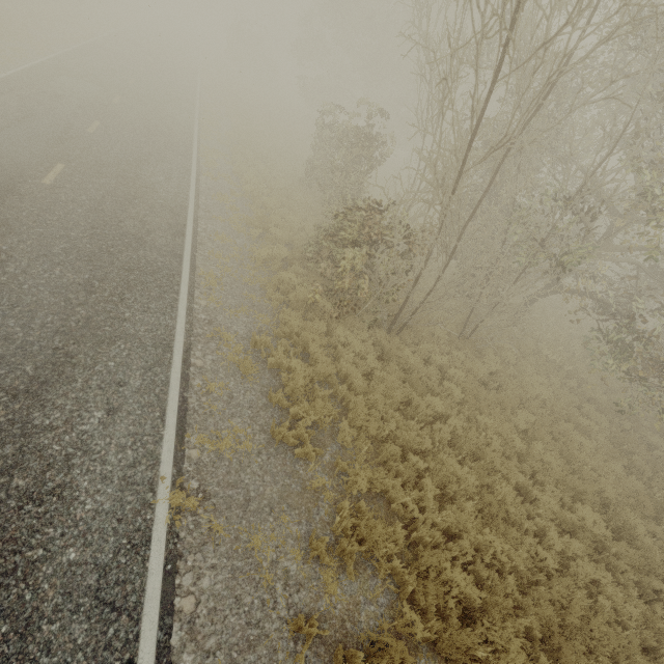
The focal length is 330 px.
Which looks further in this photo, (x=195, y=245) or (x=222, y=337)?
(x=195, y=245)

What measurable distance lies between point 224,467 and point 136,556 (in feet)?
5.37

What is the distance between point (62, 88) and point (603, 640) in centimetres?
2480

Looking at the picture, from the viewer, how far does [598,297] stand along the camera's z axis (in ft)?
36.5

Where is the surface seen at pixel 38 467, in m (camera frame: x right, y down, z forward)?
(-3.87, 1.79, 4.39)

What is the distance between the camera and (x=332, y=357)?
29.1 feet

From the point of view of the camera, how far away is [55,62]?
17000 millimetres

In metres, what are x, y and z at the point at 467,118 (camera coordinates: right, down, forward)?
(5.07, -7.98, 12.43)

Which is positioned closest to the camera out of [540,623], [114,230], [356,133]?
[540,623]

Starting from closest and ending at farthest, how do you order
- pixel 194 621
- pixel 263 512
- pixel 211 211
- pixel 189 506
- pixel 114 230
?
pixel 194 621, pixel 189 506, pixel 263 512, pixel 114 230, pixel 211 211

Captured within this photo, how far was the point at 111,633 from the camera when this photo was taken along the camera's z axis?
11.8ft

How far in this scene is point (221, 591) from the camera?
14.3 ft

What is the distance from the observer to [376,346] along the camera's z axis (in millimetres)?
10086

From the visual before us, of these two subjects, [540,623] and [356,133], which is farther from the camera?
[356,133]

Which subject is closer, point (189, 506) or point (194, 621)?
point (194, 621)

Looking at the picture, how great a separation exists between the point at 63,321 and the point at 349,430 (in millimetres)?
5731

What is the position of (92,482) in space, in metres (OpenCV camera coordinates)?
(-3.25, 2.05, 4.51)

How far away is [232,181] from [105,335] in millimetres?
10836

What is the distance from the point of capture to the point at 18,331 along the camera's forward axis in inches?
221

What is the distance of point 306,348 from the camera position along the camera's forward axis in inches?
324

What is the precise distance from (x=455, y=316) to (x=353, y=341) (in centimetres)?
572

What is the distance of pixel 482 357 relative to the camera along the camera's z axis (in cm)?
1187

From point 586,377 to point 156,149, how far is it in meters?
19.8
